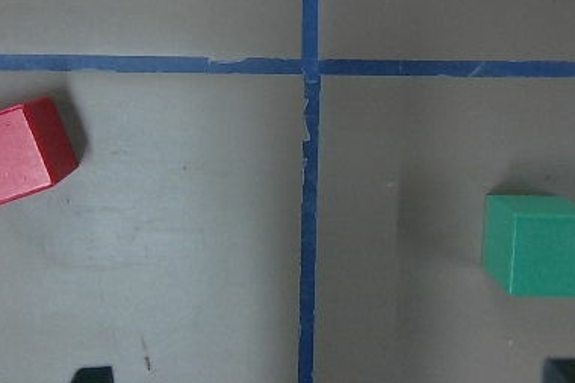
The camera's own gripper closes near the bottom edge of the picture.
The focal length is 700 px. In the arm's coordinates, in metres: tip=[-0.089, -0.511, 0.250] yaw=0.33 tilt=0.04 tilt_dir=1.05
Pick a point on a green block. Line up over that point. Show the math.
Green block: pixel (539, 238)
Where the gripper would land: (279, 179)
Error right in the picture ≈ 0.146 m
Error up in the picture ≈ -0.029 m
Picture right, in the arm's axes = (cos(yaw), sin(yaw)) = (cos(0.33), sin(0.33)) = (0.946, 0.324)
Picture up, in the arm's axes = (-sin(yaw), cos(yaw)) = (-0.324, 0.946)
Move = error right × picture right + error up × picture up = 0.146 × (0.946, 0.324) + (-0.029) × (-0.324, 0.946) = (0.148, 0.020) m
New position = tip + move = (-0.089, -0.511) + (0.148, 0.020) = (0.059, -0.491) m
Length of the move = √(0.148² + 0.020²) = 0.149 m
Lined up already (within 0.02 m)? 0.149 ≥ 0.02, so no
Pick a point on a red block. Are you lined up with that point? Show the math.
Red block: pixel (14, 153)
Where the gripper would land: (279, 179)
Error right in the picture ≈ -0.146 m
Error up in the picture ≈ 0.027 m
Picture right, in the arm's axes = (cos(yaw), sin(yaw)) = (cos(0.33), sin(0.33)) = (0.946, 0.324)
Picture up, in the arm's axes = (-sin(yaw), cos(yaw)) = (-0.324, 0.946)
Move = error right × picture right + error up × picture up = -0.146 × (0.946, 0.324) + 0.027 × (-0.324, 0.946) = (-0.147, -0.022) m
New position = tip + move = (-0.089, -0.511) + (-0.147, -0.022) = (-0.236, -0.533) m
Length of the move = √((-0.147)² + (-0.022)²) = 0.149 m
Lined up (within 0.02 m)? 0.149 ≥ 0.02, so no
